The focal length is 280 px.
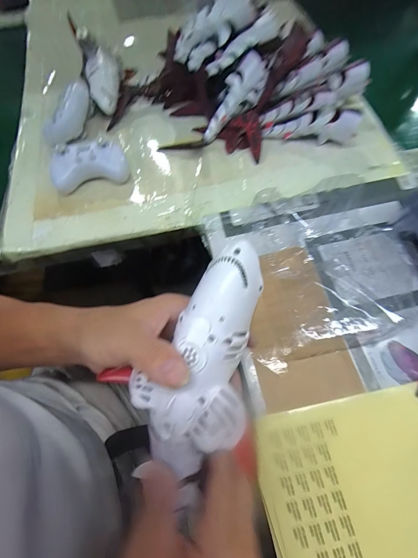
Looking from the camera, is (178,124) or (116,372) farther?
(178,124)

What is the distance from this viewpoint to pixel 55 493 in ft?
0.781

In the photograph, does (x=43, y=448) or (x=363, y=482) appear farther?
(x=363, y=482)

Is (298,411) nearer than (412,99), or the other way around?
(298,411)

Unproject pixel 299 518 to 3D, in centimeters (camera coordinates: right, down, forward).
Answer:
(8.5, 22.4, 26.3)

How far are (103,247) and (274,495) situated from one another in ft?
1.224

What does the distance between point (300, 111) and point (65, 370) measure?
0.560 meters

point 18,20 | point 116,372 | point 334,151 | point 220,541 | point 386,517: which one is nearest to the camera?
point 220,541

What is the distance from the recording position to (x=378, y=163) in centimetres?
43.5

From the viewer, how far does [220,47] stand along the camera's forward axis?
1.455 feet

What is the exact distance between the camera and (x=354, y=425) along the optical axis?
0.297 metres

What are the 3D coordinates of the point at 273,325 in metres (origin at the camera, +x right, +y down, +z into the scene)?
(0.079, 0.057, 0.346)

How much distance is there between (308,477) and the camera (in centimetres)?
27.6

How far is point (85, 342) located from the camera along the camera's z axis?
0.224 m

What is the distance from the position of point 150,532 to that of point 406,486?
10.01 inches

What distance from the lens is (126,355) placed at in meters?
0.200

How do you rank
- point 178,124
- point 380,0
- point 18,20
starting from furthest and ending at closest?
point 380,0 → point 18,20 → point 178,124

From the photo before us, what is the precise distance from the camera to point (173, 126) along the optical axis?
0.506 metres

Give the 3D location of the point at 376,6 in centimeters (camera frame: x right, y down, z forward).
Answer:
(43.1, -69.9, 72.0)

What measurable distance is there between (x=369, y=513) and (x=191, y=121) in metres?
0.585

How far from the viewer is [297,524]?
26.1 centimetres

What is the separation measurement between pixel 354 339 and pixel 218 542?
0.823ft

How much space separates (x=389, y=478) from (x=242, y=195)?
37.4 centimetres
